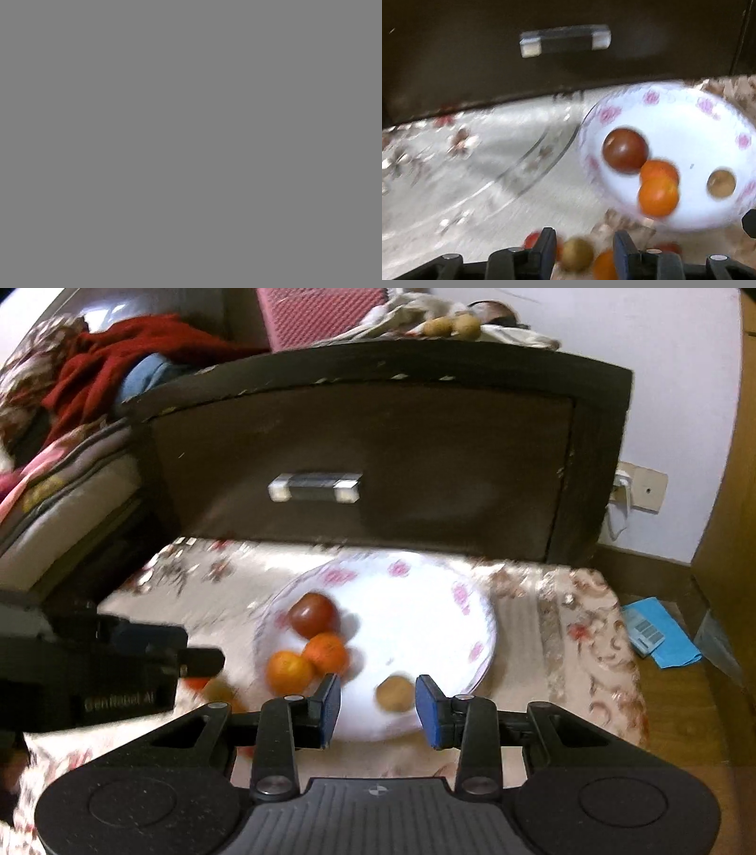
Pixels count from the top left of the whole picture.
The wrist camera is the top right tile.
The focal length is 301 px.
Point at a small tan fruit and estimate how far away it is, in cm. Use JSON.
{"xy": [577, 254], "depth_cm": 21.3}
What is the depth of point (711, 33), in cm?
31.0
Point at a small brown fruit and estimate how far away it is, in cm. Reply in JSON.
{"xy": [721, 183], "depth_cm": 23.8}
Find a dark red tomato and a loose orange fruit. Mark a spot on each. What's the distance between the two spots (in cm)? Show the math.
Dark red tomato: pixel (625, 151), depth: about 24.9 cm
Loose orange fruit: pixel (605, 269), depth: about 20.2 cm
Gap across the image: about 8.8 cm
Depth gap = 24.9 - 20.2 = 4.7 cm
Straight-line distance = sqrt(gap across the image^2 + depth gap^2) = sqrt(8.8^2 + 4.7^2) = 10.0 cm
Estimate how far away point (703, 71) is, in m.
0.351
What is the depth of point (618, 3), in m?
0.270
